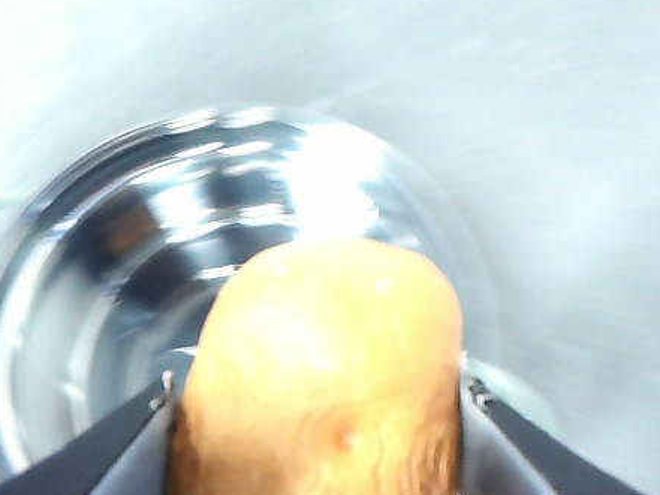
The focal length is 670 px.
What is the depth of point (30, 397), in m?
0.340
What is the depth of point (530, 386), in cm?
43.2
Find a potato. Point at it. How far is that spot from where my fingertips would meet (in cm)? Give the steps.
Where the fingertips would meet: at (315, 392), depth ~ 13.4 cm
Potato: at (315, 444), depth ~ 11.6 cm
Forward = object depth - fingertip depth = 11.6 - 13.4 = -1.8 cm
Right of the fingertips ~ 0.0 cm
Down from the fingertips ~ 0.6 cm
Straight-line distance = sqrt(forward**2 + right**2 + down**2) = sqrt((-1.8)**2 + 0.0**2 + 0.6**2) = 1.9 cm
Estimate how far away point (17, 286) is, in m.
0.331
